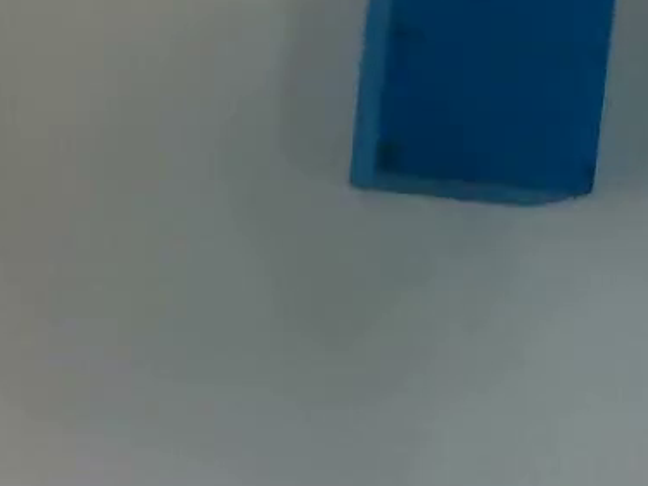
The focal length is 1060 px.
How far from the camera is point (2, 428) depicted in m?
0.265

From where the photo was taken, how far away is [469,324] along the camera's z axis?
277mm

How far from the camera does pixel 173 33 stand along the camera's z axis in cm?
27.5

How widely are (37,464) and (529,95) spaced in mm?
149

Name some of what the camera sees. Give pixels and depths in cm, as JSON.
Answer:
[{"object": "blue cube", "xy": [481, 68], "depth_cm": 23.0}]

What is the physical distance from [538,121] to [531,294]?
0.064 m

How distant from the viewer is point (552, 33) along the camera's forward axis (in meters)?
0.232

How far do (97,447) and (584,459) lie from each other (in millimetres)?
127

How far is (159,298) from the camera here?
0.271m

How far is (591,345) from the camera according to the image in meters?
0.280

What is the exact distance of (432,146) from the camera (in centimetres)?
22.8

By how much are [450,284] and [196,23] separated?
93 millimetres

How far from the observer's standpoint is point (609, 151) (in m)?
0.283

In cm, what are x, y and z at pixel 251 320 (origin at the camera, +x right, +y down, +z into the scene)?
(-1.9, 2.0, 27.2)

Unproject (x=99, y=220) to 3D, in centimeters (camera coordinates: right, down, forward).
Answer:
(-5.7, -0.6, 27.0)
